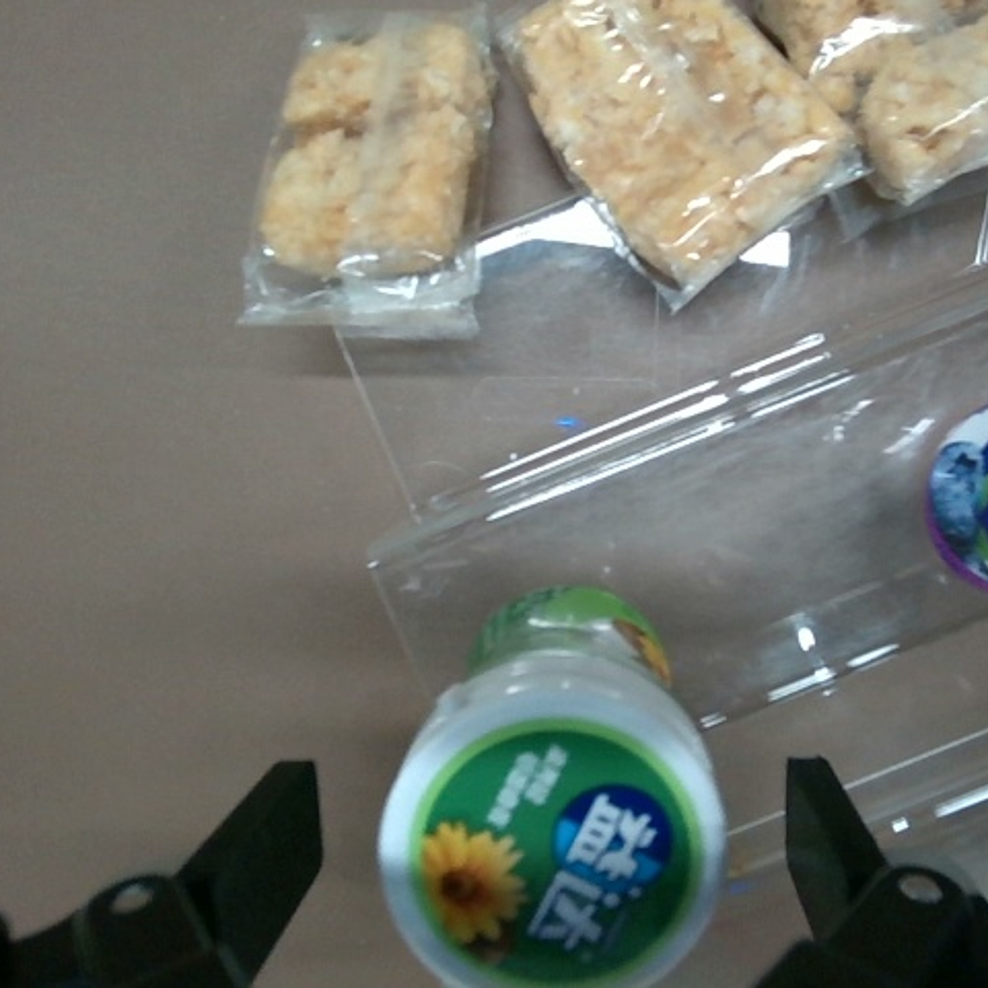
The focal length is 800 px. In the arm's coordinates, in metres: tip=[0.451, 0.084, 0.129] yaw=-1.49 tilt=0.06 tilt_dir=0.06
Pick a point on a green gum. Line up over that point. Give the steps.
Green gum: pixel (552, 849)
Going straight down, the gripper lands at: (558, 767)
Gap right in the picture ~ 0.002 m
Gap up in the picture ~ 0.003 m
Picture right, in the arm's axes = (cos(yaw), sin(yaw)) = (cos(-1.49), sin(-1.49)) = (0.081, -0.997)
Picture up, in the arm's axes = (-sin(yaw), cos(yaw)) = (0.997, 0.081)
Move = gap right * picture right + gap up * picture up = 0.002 * (0.081, -0.997) + 0.003 * (0.997, 0.081) = (0.003, -0.002) m
New position = tip + move = (0.451, 0.084) + (0.003, -0.002) = (0.454, 0.082) m
Length of the move = sqrt(0.003**2 + (-0.002)**2) = 0.004 m
Already lined up (within 0.02 m)? 0.004 < 0.02, so yes
